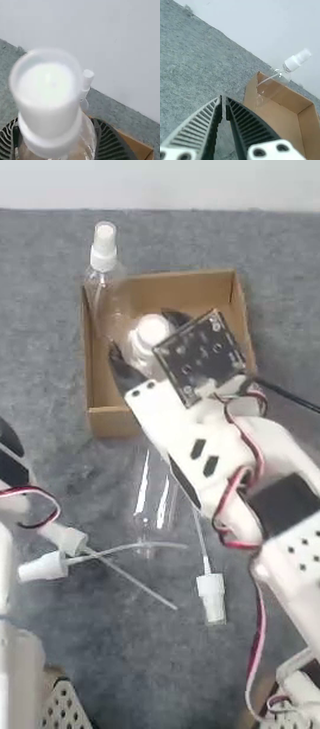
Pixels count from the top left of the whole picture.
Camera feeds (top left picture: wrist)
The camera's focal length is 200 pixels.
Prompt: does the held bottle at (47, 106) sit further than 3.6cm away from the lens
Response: yes

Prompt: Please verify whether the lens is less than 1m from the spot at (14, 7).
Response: yes

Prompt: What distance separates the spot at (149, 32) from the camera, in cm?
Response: 41.2cm

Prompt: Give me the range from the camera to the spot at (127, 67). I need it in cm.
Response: 46.0cm

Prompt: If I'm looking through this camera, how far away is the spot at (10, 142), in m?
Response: 0.097m

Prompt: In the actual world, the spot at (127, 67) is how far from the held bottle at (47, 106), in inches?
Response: 16.0in

